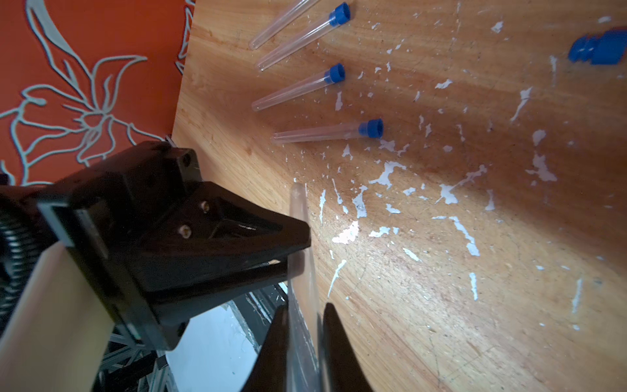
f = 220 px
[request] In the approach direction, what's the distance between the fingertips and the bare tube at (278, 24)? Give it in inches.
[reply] 12.4
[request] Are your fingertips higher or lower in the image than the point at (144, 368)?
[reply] Higher.
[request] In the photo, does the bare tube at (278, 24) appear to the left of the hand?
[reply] Yes.
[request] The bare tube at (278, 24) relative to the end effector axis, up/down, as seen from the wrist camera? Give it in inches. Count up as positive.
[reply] 5.8
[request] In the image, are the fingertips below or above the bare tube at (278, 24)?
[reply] Below.
